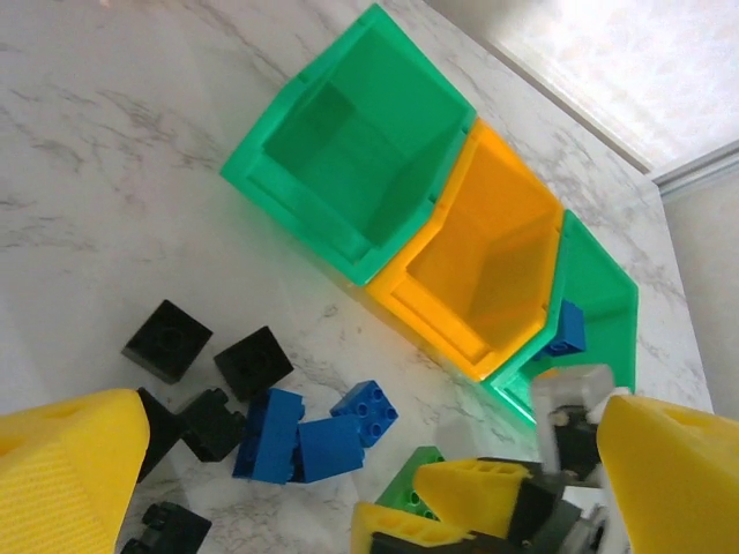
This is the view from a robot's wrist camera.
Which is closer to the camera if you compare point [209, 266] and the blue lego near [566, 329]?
point [209, 266]

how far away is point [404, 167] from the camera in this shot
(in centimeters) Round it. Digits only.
41

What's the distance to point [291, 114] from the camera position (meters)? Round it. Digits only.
0.29

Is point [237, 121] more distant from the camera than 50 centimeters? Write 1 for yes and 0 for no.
0

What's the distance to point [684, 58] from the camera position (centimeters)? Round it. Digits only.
62

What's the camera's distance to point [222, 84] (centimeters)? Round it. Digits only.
34

